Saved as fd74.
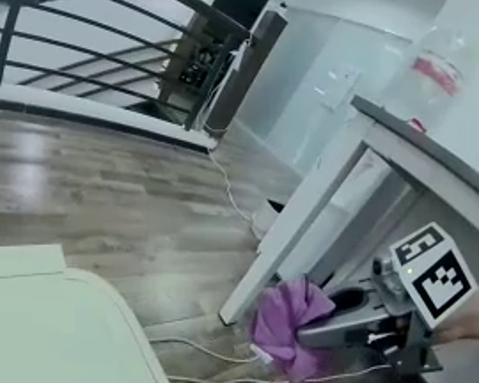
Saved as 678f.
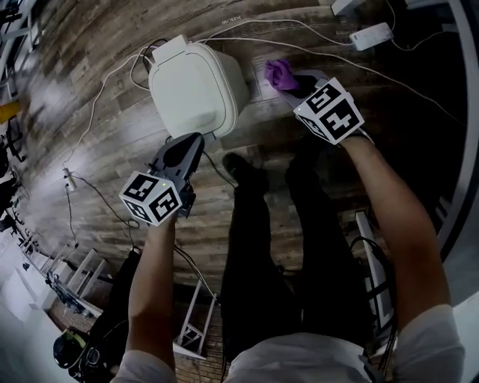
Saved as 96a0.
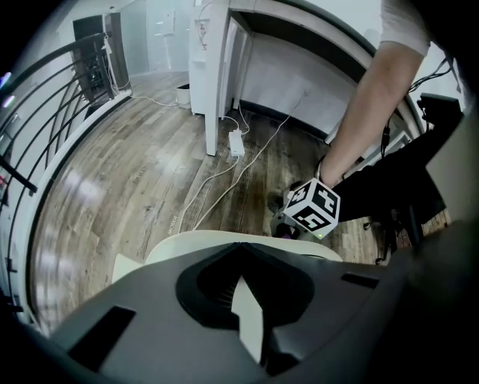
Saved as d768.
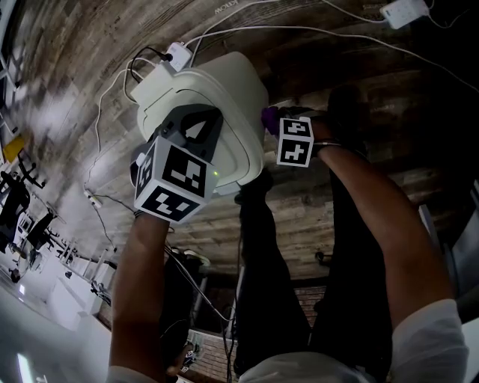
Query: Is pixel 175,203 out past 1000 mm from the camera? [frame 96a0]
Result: No.
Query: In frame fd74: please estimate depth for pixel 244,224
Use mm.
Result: 1501 mm.
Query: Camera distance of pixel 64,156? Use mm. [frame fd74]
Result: 1189 mm.
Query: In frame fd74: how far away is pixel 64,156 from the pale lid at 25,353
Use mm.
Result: 1268 mm.
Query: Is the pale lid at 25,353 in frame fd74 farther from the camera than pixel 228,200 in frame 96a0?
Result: No.
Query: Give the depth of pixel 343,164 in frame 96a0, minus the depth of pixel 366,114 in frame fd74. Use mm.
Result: -394 mm.
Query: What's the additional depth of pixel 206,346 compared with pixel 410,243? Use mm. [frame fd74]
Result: 418 mm.
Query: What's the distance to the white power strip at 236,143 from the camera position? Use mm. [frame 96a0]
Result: 707 mm.
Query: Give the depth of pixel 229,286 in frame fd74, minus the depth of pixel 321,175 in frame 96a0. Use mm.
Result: 770 mm.
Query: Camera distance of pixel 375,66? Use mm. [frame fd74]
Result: 3321 mm.
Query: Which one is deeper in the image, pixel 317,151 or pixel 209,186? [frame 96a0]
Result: Pixel 317,151.
